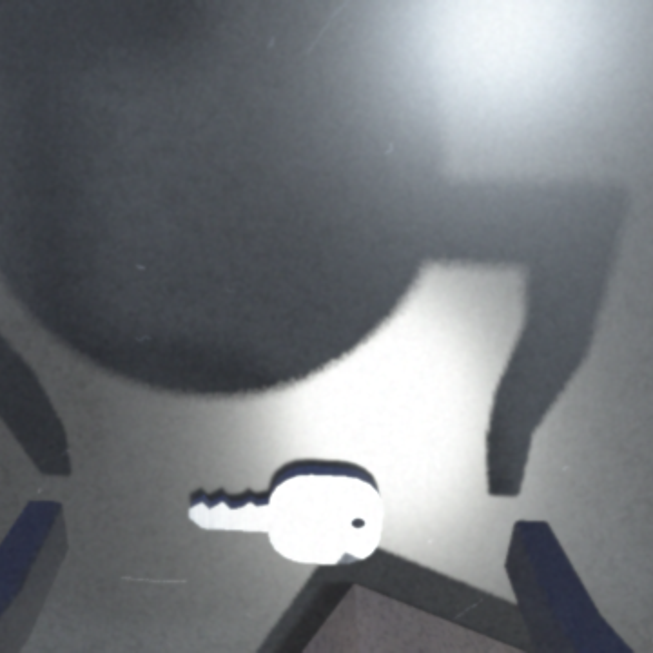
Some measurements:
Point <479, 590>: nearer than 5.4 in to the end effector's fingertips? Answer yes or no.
Yes
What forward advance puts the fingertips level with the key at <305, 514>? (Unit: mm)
11 mm
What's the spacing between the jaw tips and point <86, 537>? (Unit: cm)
5.5 cm
